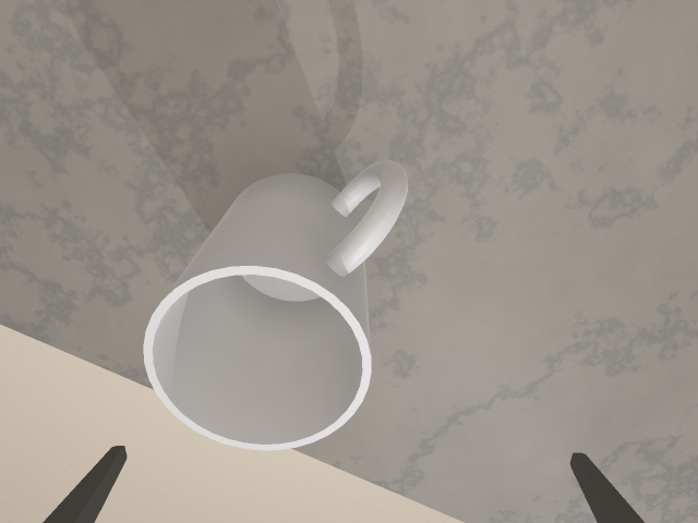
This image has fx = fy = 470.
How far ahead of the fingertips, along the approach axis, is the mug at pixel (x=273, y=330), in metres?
0.116 metres
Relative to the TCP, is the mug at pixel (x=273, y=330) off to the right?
no
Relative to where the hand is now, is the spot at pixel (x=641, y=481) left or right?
right
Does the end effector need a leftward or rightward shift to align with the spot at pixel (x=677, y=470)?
right
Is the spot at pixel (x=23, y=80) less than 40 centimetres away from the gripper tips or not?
yes
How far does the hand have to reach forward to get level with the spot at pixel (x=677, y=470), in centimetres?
15.5 centimetres
